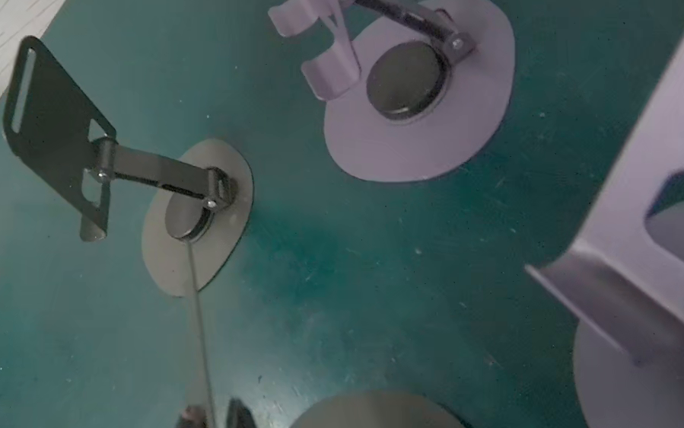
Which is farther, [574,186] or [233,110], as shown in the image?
[233,110]

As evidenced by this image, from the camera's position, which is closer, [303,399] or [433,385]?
[433,385]

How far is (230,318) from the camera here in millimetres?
243

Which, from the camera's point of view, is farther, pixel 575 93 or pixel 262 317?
pixel 262 317

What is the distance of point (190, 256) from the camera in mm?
271

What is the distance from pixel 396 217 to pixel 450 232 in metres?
0.022

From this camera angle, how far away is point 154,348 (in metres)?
0.264

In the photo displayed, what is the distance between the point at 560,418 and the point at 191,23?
31.2cm

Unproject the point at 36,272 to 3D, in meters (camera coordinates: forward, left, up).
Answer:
(0.360, 0.234, -0.045)

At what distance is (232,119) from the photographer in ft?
0.958

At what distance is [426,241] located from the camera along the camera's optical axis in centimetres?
20.7

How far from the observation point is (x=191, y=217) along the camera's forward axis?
0.275 meters

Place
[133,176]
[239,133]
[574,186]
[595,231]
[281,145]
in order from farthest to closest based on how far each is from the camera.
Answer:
[239,133] > [281,145] > [133,176] > [574,186] > [595,231]

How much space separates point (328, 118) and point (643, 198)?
15.9cm

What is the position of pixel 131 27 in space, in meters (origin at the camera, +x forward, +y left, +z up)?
(0.416, 0.186, 0.156)

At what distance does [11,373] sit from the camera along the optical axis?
0.333 metres

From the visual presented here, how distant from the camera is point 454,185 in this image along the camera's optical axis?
0.209 metres

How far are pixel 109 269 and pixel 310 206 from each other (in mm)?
152

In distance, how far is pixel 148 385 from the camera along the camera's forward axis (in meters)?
0.258

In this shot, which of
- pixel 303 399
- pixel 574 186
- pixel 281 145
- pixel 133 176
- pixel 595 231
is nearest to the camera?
pixel 595 231

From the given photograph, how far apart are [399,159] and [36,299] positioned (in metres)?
0.286

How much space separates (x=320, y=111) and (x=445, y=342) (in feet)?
0.382

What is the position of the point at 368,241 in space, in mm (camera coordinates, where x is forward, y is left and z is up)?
(220, -9, -9)
